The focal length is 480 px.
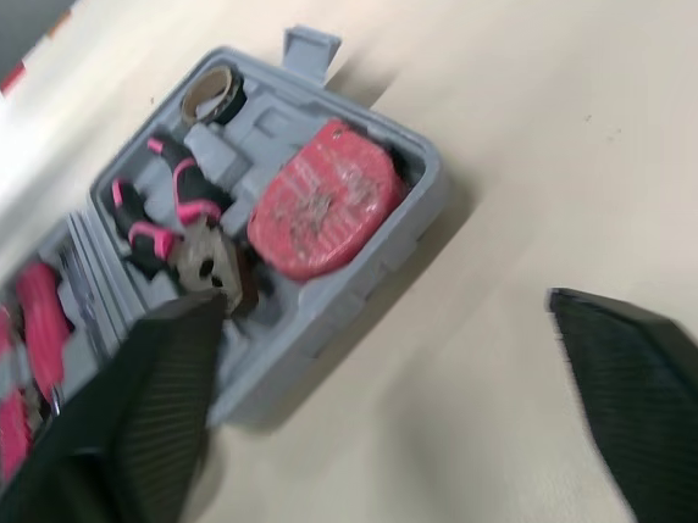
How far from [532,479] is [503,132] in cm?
11.1

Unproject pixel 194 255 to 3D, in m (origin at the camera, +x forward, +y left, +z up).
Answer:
(0.190, 0.061, 0.002)

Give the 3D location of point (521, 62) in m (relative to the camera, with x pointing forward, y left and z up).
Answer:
(0.176, -0.064, 0.074)

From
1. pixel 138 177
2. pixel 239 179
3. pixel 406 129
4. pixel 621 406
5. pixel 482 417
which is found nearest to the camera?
pixel 621 406

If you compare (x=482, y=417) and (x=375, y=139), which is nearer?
(x=482, y=417)

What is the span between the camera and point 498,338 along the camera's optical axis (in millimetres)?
134

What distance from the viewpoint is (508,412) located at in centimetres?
12.3

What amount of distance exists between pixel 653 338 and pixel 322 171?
4.78 inches

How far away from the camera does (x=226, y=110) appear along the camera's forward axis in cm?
24.4

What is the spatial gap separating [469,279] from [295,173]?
7.5cm

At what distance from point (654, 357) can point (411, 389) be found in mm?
80

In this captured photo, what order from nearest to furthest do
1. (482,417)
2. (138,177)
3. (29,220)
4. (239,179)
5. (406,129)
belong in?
1. (482,417)
2. (406,129)
3. (239,179)
4. (138,177)
5. (29,220)

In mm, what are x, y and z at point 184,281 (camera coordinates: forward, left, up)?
(187, 64, -8)

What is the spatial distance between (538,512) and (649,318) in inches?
2.36

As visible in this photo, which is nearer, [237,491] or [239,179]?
[237,491]

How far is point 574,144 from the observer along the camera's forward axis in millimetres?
150

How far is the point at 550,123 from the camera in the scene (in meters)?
0.157

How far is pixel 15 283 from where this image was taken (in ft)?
0.891

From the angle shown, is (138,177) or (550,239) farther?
(138,177)

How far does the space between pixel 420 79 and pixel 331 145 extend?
0.190ft

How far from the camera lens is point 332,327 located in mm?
148

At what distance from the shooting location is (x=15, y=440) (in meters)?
0.197

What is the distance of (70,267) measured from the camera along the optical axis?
0.258 m
